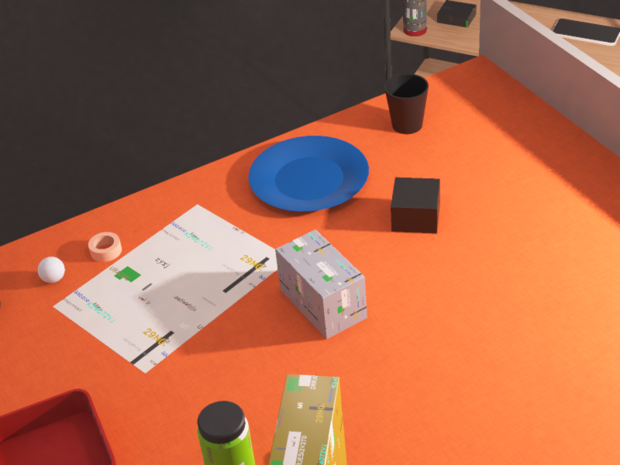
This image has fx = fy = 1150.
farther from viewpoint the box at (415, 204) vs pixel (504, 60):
pixel (504, 60)
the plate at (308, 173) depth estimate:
190 centimeters
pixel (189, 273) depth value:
175 centimeters
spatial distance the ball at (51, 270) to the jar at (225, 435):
51 centimeters
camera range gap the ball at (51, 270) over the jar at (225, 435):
37 centimeters
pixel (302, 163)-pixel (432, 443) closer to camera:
pixel (432, 443)
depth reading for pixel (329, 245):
165 centimeters
